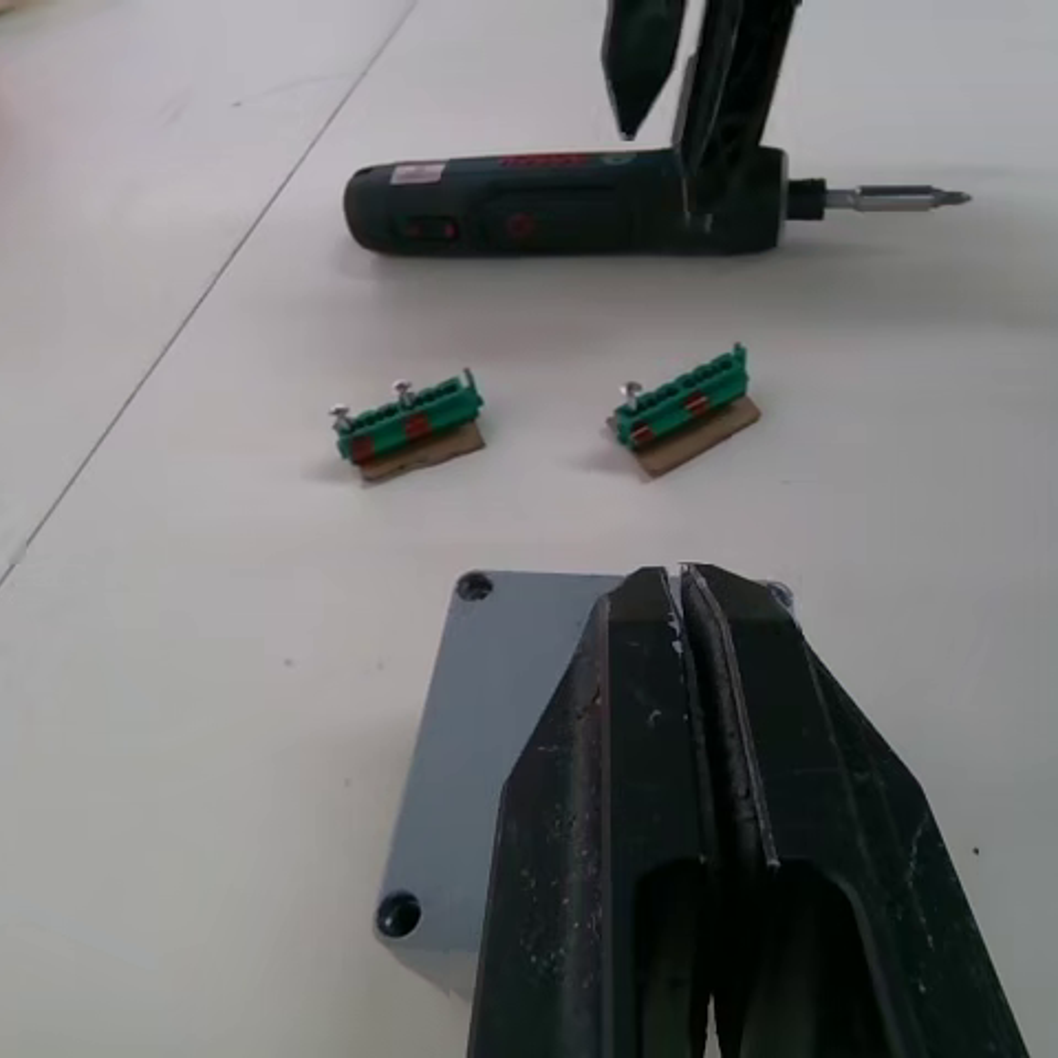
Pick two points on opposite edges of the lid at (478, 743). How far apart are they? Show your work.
Real size: about 7.4 cm
Edges: (404, 950), (541, 573)
Size in the image = sqrt((541 - 404)^2 + (950 - 573)^2) = 401 px
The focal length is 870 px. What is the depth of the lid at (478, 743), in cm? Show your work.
Distance = focal length * real size / size in the image = 870 * 7.4 / 401 = 16.1 cm
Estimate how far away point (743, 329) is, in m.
0.304
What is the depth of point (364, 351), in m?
0.315
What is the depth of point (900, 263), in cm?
31.9
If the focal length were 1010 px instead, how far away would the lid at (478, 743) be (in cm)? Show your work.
Distance = focal length * real size / size in the image = 1010 * 7.4 / 401 = 18.6 cm
